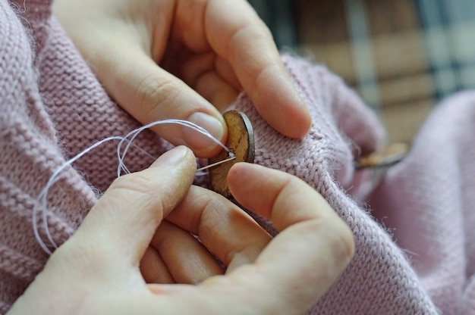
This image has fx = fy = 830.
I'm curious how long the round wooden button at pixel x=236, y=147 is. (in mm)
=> about 29 millimeters
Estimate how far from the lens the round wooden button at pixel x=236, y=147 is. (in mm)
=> about 291 millimeters
